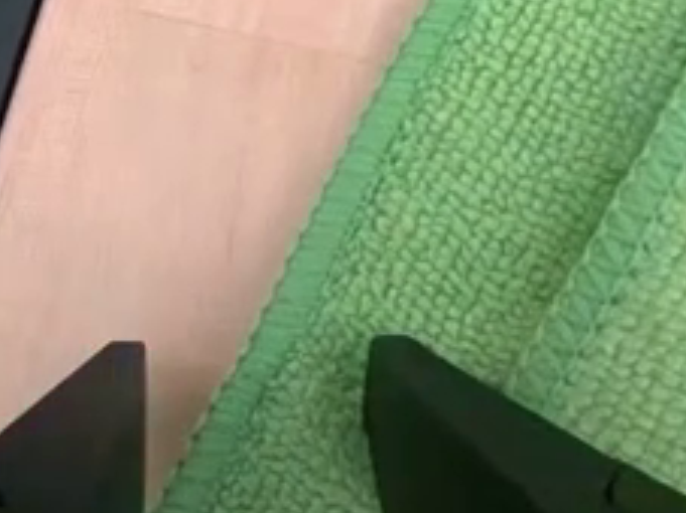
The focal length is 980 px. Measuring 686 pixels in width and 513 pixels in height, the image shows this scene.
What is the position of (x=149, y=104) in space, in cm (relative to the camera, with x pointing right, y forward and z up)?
(-2.3, 11.4, 1.8)

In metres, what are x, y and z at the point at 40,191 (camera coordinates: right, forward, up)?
(-0.036, 0.112, 0.008)

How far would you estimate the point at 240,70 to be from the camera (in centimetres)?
11.5

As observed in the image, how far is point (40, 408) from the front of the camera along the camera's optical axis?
8.4 centimetres

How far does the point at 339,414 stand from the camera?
110mm

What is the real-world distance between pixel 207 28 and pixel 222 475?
0.052m

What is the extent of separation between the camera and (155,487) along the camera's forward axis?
10.9 cm

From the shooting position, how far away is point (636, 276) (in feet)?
0.355

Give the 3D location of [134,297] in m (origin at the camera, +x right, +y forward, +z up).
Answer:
(-0.024, 0.112, -0.005)

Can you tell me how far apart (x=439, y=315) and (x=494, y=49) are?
0.101 ft

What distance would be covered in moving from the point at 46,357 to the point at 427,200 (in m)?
0.047

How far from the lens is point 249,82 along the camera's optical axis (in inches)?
4.52

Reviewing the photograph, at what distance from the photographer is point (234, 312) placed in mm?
112

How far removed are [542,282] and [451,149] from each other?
0.057 ft

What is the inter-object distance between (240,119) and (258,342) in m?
0.026

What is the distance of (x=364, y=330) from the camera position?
0.363 feet

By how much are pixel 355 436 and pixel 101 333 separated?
31mm

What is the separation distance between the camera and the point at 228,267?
112 mm
